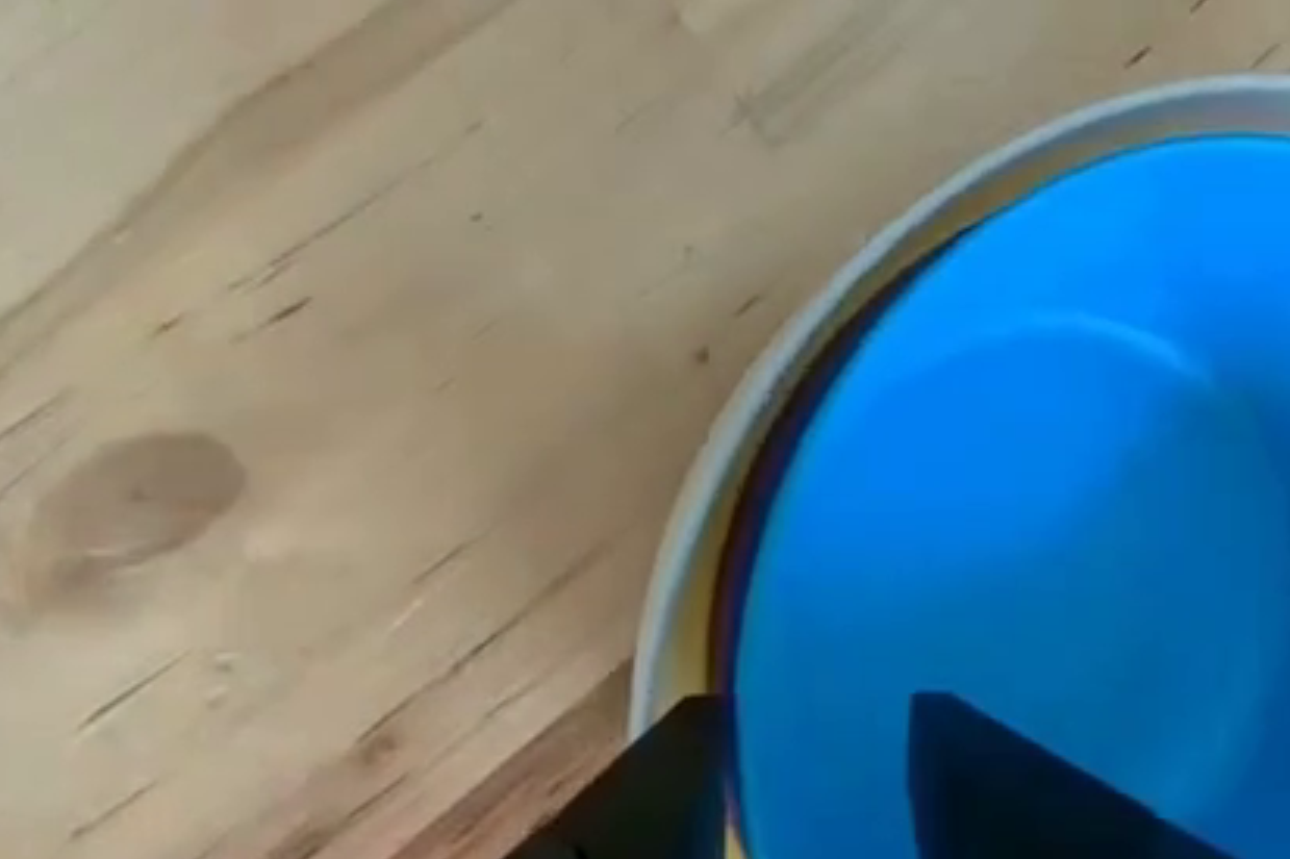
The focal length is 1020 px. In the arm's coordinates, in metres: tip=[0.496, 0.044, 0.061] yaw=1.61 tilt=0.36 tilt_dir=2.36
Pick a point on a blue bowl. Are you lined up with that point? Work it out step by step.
Blue bowl: at (1191, 507)
Spot straight below the gripper: (694, 627)
Gap right in the picture ≈ 0.074 m
Gap up in the picture ≈ 0.021 m
Picture right, in the arm's axes = (cos(yaw), sin(yaw)) = (cos(1.61), sin(1.61)) = (-0.039, 0.999)
Picture up, in the arm's axes = (-sin(yaw), cos(yaw)) = (-0.999, -0.039)
Move = gap right × picture right + gap up × picture up = 0.074 × (-0.039, 0.999) + 0.021 × (-0.999, -0.039) = (-0.024, 0.073) m
Goal = tip + move = (0.496, 0.044) + (-0.024, 0.073) = (0.472, 0.117) m
Distance to move = √((-0.024)² + 0.073²) = 0.077 m
Lined up (within 0.02 m)? 0.077 ≥ 0.02, so no
